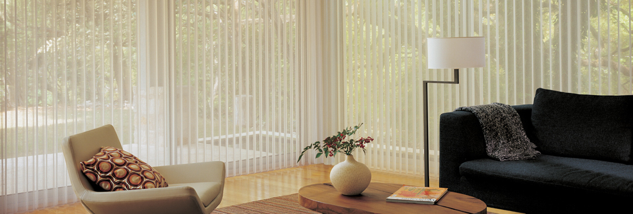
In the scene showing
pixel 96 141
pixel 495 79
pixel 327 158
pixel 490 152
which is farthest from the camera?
pixel 327 158

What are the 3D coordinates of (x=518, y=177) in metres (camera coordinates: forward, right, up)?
(2.87, 1.17, -0.41)

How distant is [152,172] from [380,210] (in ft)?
4.04

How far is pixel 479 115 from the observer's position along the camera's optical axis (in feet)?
11.0

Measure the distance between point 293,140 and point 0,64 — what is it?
2.80 metres

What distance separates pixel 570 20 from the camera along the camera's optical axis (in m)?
3.88

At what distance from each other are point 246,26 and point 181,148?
131 centimetres

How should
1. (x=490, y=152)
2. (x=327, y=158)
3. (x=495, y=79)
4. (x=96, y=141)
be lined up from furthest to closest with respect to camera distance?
(x=327, y=158) > (x=495, y=79) > (x=490, y=152) > (x=96, y=141)

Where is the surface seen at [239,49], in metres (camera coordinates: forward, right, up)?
(4.70, -0.73, 0.55)

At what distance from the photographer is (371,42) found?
5.01m

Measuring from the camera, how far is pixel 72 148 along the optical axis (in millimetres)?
2430

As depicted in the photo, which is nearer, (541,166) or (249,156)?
(541,166)

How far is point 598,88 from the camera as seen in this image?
3826 mm

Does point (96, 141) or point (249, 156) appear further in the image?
point (249, 156)

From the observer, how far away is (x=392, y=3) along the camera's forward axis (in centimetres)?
479

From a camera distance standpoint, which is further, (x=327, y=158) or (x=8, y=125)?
(x=327, y=158)

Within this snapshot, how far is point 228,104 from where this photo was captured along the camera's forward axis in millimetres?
4680

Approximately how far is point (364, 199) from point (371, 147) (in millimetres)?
2673

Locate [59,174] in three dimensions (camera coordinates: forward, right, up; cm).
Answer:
(365, -189, -50)

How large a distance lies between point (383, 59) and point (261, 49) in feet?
3.97

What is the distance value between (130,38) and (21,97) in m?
0.89

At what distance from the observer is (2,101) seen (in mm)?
3334

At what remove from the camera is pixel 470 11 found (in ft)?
14.3
